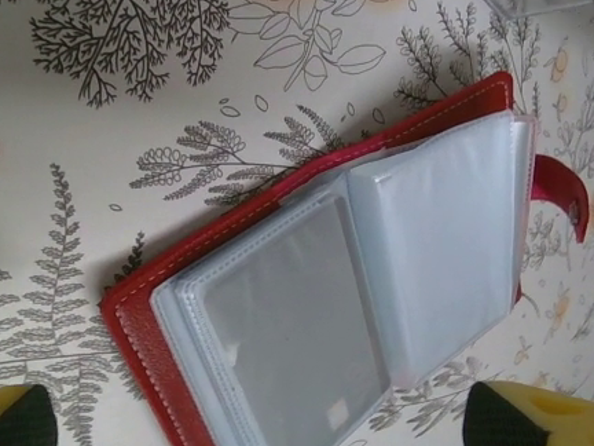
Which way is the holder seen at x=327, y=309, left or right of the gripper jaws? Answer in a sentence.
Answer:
The holder seen at x=327, y=309 is positioned to the gripper's right.
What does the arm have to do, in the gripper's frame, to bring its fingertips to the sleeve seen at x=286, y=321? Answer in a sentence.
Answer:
The hand-frame displacement from the fingertips to the sleeve seen at x=286, y=321 is 0.009 metres right, 0.027 metres down and 0.060 metres forward.
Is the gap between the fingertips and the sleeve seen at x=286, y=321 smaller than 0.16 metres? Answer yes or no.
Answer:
yes
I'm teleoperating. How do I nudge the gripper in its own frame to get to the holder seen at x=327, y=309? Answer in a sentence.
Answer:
The hand-frame displacement from the fingertips to the holder seen at x=327, y=309 is 0.023 metres right, 0.029 metres down and 0.069 metres forward.
